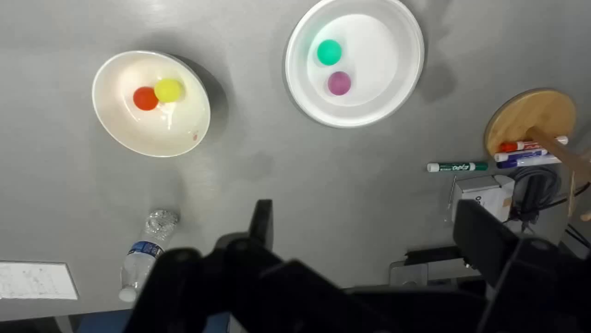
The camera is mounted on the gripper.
Distance (the teal ball at pixel (329, 52), the plate at pixel (376, 69)) (centimeters):
10
3D distance between the yellow ball at pixel (168, 90) and the bowl at pixel (147, 134) (centimeters):
10
width (the orange ball at pixel (145, 98)) (centimeters):
4
width (the teal ball at pixel (329, 52)) (centimeters):
4
